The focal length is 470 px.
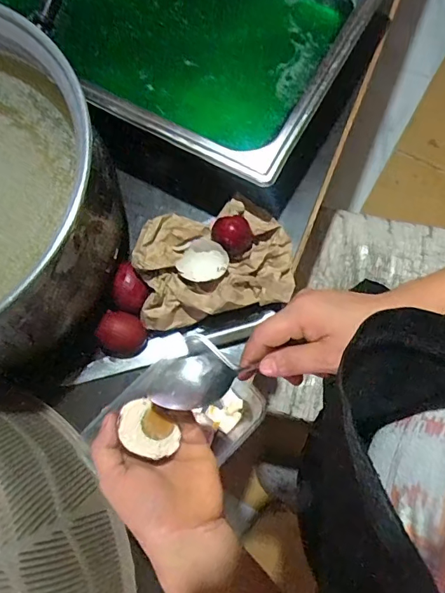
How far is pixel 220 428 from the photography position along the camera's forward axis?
50.6cm

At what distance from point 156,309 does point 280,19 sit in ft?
1.333

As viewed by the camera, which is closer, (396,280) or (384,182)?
(396,280)

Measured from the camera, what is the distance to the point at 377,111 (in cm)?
144.0

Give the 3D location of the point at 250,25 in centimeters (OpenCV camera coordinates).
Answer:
(3.5, -34.7, 59.7)

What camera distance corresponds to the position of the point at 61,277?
496mm

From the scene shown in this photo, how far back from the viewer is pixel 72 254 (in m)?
0.497

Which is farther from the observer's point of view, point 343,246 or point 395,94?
point 395,94

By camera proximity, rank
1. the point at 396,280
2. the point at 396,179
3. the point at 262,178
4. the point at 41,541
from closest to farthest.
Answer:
the point at 41,541, the point at 262,178, the point at 396,280, the point at 396,179

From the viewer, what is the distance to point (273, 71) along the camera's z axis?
22.78 inches

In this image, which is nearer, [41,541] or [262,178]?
[41,541]

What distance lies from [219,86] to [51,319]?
348 millimetres

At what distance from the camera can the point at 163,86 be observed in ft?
1.898

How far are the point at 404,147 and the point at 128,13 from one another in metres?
1.055

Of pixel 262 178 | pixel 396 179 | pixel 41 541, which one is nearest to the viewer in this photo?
pixel 41 541

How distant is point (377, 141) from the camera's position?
147.2 centimetres

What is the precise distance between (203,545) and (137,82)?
1.694 ft

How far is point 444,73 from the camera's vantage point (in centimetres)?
139.1

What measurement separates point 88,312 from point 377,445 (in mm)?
335

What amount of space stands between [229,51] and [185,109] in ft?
0.320

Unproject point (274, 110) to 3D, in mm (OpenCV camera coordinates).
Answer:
(62, -224, 562)

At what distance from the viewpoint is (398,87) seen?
1.447 meters

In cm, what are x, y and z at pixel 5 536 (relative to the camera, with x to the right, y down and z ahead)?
(-18.1, 20.0, 38.9)
